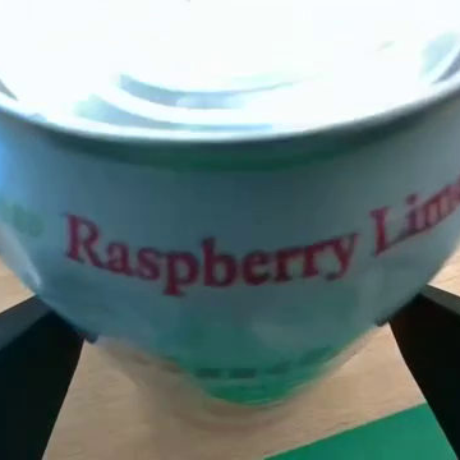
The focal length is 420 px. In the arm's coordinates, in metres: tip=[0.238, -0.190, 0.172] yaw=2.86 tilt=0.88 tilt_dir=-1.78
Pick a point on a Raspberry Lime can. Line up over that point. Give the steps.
Raspberry Lime can: pixel (224, 217)
Where the gripper would land: (250, 340)
Offset right in the image ≈ -0.003 m
Offset up in the image ≈ -0.010 m (measured parallel to the ground, though from here the point appears above the landing spot)
Image right, in the arm's axes = (cos(yaw), sin(yaw)) = (cos(2.86), sin(2.86)) = (-0.961, 0.278)
Image up, in the arm's axes = (-sin(yaw), cos(yaw)) = (-0.278, -0.961)
Move = offset right * image right + offset up * image up = -0.003 * (-0.961, 0.278) + (-0.010) * (-0.278, -0.961) = (0.006, 0.009) m
Target = tip + move = (0.238, -0.190) + (0.006, 0.009) = (0.244, -0.181) m
Distance to move = sqrt(0.006^2 + 0.009^2) = 0.011 m
Lined up before moving (within 0.02 m)? 0.011 < 0.02, so yes
